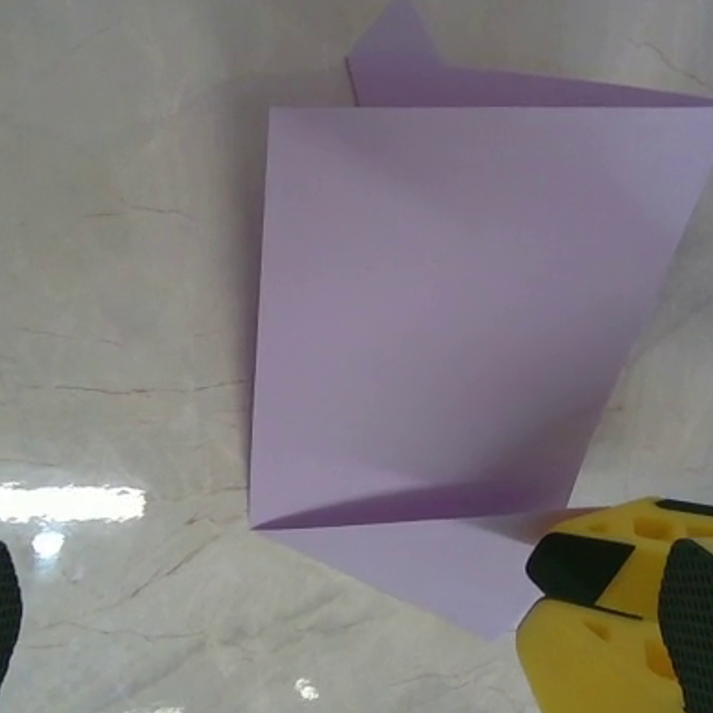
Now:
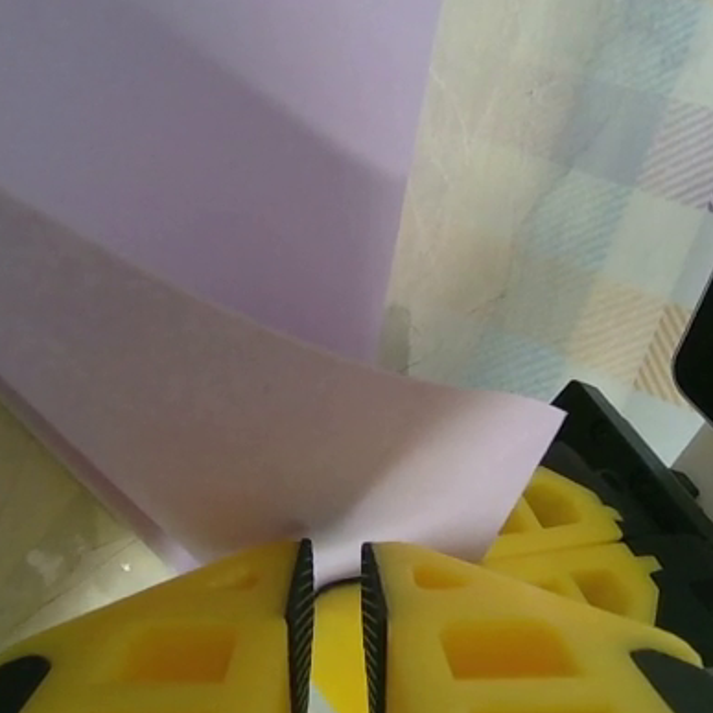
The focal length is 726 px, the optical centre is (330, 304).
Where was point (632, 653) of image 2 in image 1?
on the gripper
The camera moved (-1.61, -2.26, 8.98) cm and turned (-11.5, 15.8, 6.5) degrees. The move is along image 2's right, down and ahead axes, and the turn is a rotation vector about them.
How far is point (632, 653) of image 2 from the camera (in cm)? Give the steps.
In image 1: it moves with the camera, so can't triangulate
Depth by eye ≈ 6.3 cm
